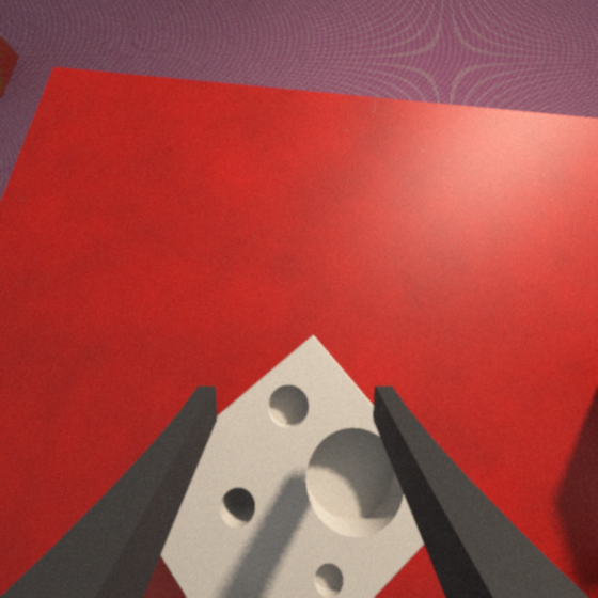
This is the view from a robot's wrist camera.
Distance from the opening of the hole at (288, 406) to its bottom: 1.0 centimeters
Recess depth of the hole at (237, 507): 2.4 centimeters
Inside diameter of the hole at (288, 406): 2.2 centimeters
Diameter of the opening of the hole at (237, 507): 1.7 centimeters
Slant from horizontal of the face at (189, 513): 0°
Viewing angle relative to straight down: 14°
